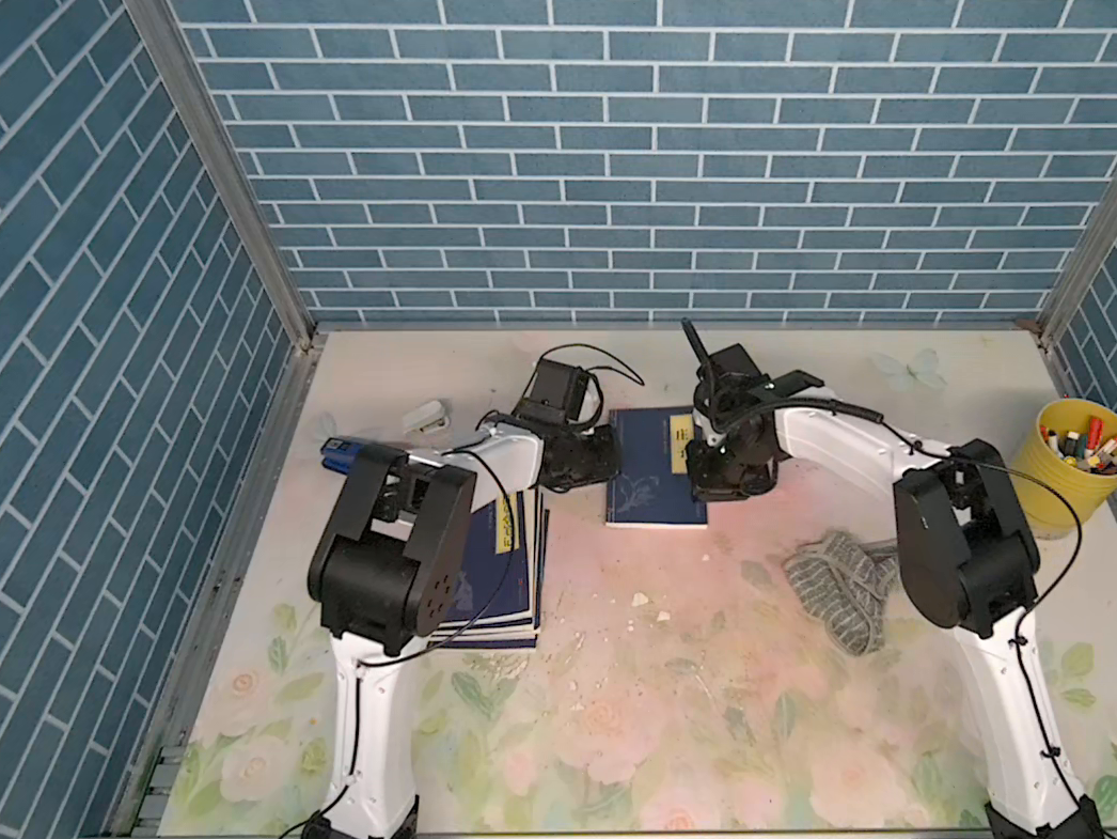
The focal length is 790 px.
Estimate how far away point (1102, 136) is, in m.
1.024
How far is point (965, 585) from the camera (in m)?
0.602
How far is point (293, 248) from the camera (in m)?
1.154
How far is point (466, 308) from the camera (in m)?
1.253
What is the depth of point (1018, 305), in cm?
124.8
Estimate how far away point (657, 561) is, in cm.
98.6
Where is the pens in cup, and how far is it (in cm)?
(1088, 451), 95.9 cm
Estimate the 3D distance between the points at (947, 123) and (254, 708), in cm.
107.6
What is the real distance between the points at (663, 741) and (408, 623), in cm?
39.7
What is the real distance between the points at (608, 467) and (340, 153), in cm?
55.0
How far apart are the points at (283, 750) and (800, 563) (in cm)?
61.2
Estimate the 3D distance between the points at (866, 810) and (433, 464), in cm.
57.1
